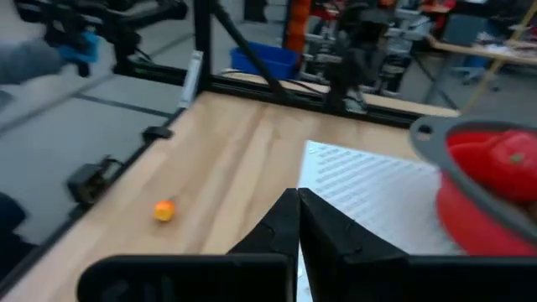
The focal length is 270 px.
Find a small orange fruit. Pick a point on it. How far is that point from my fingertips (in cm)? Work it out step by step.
Where the fingertips would meet: pixel (296, 198), depth ~ 10.9 cm
Small orange fruit: pixel (164, 206), depth ~ 39.5 cm
Forward = object depth - fingertip depth = 39.5 - 10.9 = 28.6 cm
Right of the fingertips ~ -16.4 cm
Down from the fingertips ~ 6.1 cm
Distance = sqrt(forward**2 + right**2 + down**2) = sqrt(28.6**2 + (-16.4)**2 + 6.1**2) = 33.5 cm
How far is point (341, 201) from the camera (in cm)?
28.2
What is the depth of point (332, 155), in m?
0.345
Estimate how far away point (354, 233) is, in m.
0.067
